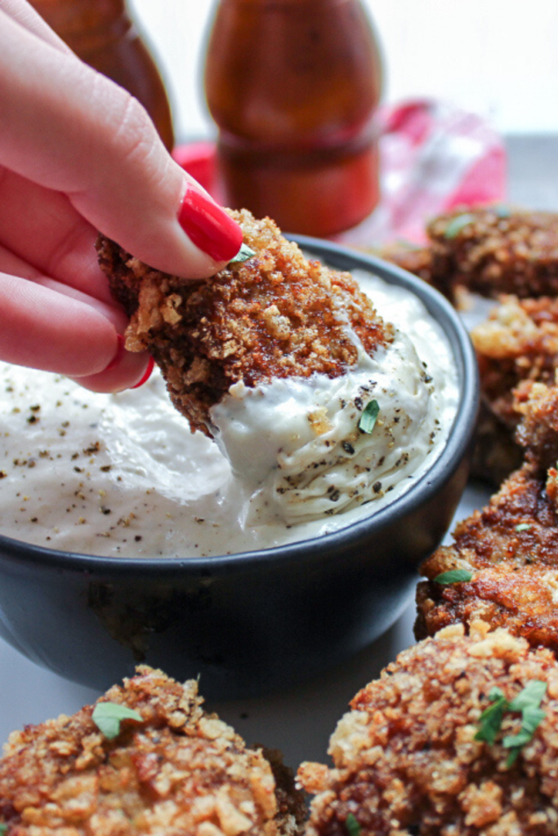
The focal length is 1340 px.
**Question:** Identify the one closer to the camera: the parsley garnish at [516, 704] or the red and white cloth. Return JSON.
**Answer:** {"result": "parsley garnish"}

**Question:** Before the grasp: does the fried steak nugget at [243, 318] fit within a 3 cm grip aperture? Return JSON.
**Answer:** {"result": false}

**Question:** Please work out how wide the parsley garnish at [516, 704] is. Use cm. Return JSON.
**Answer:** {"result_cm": 1.3}

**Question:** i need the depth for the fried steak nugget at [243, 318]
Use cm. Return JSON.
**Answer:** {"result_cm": 25.3}

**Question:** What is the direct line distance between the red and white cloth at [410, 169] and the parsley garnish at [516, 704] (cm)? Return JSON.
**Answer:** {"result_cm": 30.0}

